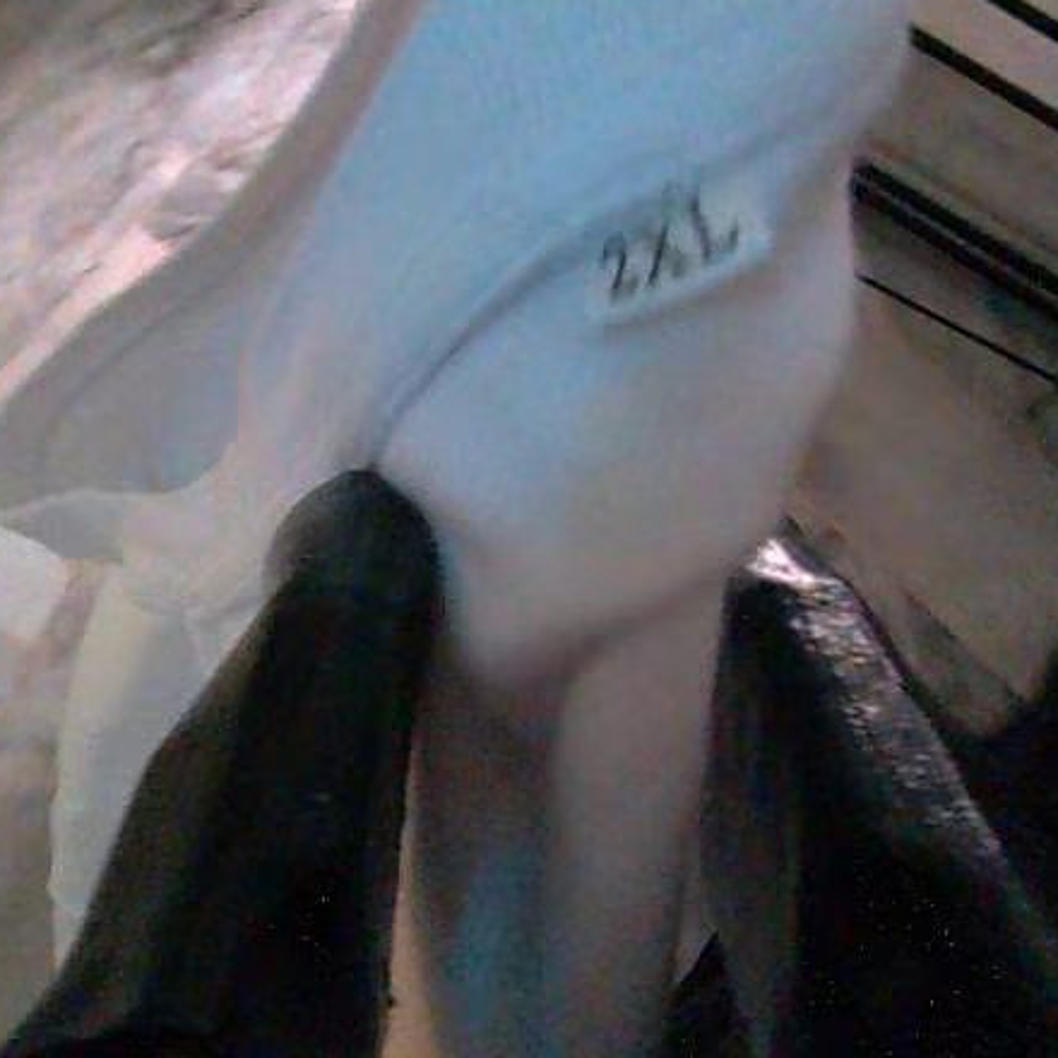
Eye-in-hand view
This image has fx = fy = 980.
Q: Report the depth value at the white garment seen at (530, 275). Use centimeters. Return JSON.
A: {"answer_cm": 7.6}
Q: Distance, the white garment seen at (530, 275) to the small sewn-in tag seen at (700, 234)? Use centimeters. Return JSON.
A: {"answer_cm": 1.4}
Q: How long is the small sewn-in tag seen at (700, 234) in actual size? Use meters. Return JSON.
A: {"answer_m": 0.013}
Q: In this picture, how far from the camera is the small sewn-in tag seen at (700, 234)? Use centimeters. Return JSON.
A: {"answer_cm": 6.9}
